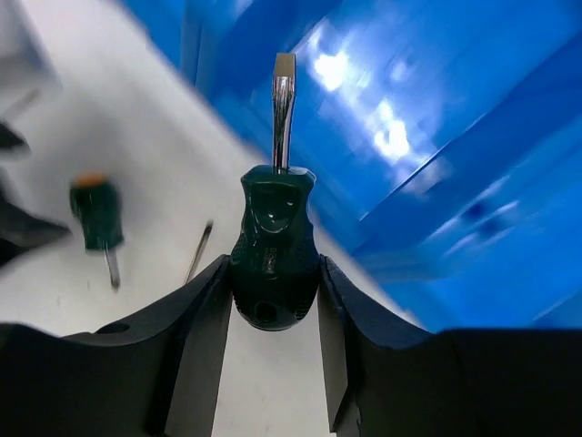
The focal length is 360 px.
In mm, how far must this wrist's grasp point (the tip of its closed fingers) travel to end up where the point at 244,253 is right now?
28

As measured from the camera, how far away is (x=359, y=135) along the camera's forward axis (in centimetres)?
25.7

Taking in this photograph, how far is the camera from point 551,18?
230 millimetres

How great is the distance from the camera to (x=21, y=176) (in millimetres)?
292

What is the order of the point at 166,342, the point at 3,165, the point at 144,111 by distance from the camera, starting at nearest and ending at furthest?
the point at 166,342, the point at 144,111, the point at 3,165

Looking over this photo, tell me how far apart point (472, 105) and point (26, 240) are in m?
0.286

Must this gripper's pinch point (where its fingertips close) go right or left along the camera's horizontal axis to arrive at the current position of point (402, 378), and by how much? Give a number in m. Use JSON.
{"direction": "right", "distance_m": 0.021}

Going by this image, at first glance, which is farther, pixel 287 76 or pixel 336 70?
pixel 336 70

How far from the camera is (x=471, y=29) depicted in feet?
0.773

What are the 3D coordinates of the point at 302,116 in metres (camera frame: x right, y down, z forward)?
(0.008, -0.078, 0.258)

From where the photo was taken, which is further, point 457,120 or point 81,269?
point 81,269

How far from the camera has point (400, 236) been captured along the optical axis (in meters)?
0.269

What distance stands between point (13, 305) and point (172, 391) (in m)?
0.345

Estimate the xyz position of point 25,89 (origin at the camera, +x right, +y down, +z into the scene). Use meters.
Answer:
(-0.208, -0.105, 0.275)

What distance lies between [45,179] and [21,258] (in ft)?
0.404

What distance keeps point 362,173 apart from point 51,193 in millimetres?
253

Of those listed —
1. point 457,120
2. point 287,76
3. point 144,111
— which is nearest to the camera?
point 287,76

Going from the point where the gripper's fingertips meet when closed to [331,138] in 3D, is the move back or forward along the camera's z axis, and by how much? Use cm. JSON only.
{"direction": "forward", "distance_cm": 11.0}

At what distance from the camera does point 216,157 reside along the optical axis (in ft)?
0.896

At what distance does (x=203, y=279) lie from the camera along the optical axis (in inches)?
4.46

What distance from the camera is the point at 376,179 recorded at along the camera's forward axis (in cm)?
26.3

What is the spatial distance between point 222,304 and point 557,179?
0.255 m

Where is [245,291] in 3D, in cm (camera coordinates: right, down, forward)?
(-1.6, 2.4, 12.5)

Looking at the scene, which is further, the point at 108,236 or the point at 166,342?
the point at 108,236

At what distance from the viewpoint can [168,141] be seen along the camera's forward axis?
27.4 cm

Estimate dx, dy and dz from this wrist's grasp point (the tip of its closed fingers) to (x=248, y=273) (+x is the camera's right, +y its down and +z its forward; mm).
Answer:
(-8, 0, -27)

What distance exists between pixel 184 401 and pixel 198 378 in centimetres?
1.2
